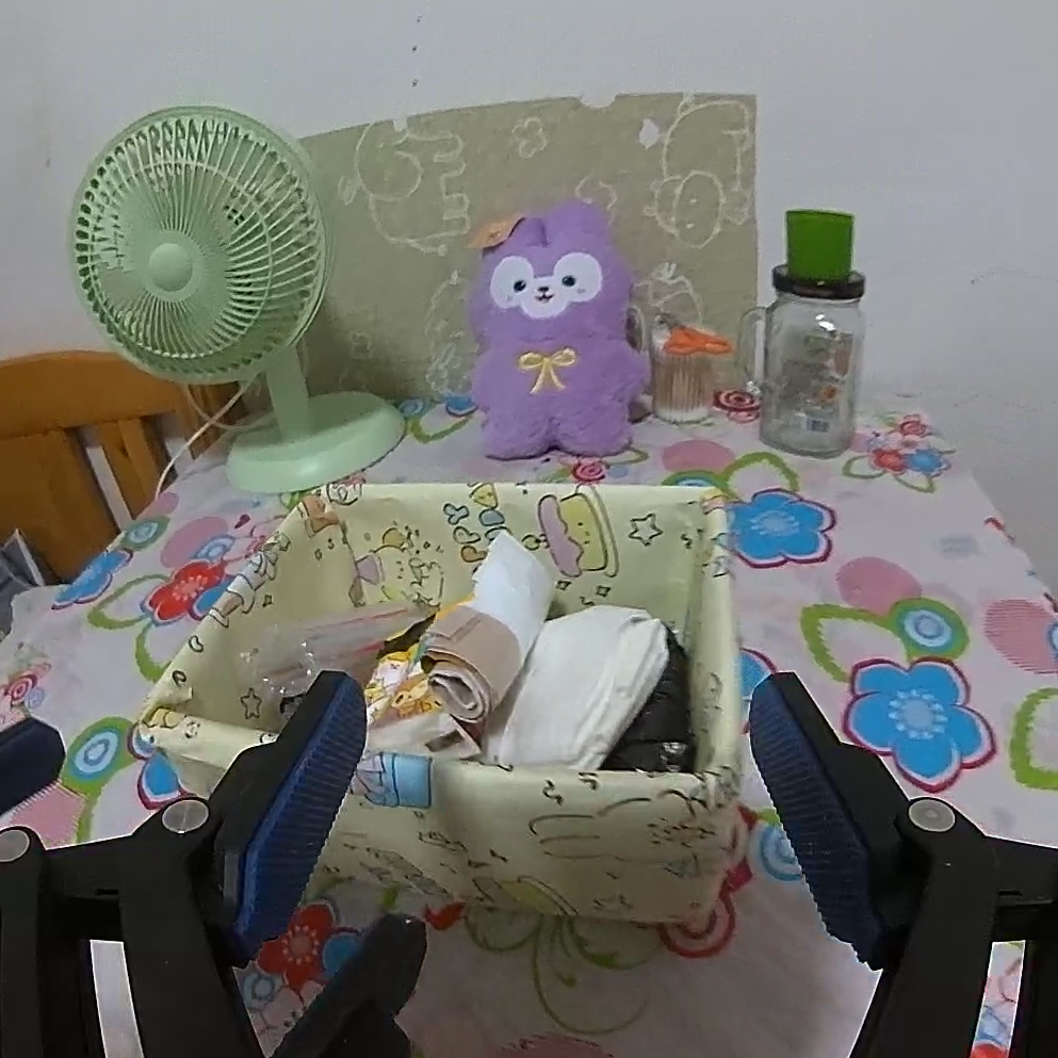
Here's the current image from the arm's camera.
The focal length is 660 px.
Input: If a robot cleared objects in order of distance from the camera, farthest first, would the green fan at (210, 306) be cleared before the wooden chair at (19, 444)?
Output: no
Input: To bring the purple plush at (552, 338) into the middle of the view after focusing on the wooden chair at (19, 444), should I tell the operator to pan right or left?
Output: right
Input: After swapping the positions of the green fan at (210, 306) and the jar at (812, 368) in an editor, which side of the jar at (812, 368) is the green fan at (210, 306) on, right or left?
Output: right
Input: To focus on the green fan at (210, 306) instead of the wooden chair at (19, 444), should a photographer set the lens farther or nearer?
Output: nearer
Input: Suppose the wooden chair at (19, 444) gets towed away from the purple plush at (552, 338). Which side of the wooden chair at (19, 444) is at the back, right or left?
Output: right
